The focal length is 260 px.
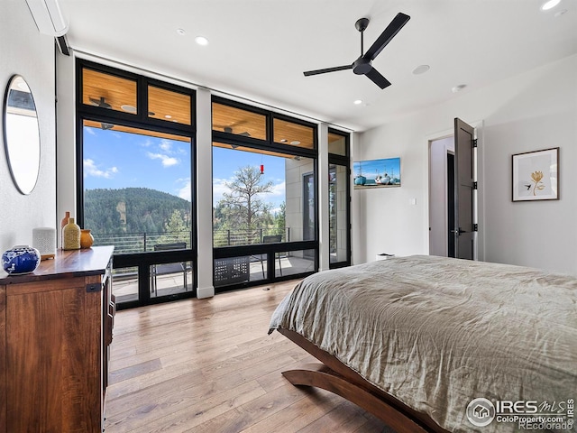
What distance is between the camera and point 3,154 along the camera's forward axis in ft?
4.47

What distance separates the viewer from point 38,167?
190cm

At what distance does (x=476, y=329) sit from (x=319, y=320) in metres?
0.79

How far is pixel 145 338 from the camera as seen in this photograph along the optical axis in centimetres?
241

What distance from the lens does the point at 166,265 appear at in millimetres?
3486

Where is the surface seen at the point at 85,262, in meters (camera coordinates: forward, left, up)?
(1.48, 1.18, -0.27)

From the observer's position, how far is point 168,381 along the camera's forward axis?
180 centimetres

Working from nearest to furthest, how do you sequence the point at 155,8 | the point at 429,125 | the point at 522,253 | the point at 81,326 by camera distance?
the point at 81,326
the point at 155,8
the point at 522,253
the point at 429,125

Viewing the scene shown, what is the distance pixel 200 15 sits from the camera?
7.50ft

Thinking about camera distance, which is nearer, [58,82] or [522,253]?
[58,82]

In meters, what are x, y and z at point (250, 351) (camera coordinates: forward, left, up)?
(2.19, 0.33, -1.16)

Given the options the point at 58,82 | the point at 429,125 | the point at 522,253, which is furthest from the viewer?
the point at 429,125

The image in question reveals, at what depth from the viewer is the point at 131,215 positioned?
10.9 feet

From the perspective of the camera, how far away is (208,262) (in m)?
3.67

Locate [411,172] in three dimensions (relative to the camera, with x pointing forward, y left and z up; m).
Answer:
(4.57, -2.20, 0.78)

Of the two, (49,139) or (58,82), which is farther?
(58,82)

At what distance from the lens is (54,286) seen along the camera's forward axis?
119 centimetres

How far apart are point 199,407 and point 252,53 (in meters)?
3.23

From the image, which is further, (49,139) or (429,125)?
(429,125)

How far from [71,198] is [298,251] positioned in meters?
3.40

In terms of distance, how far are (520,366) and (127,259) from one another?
11.9 feet

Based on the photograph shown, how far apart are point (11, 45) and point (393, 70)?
3.46 m

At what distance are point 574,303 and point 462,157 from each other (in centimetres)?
266
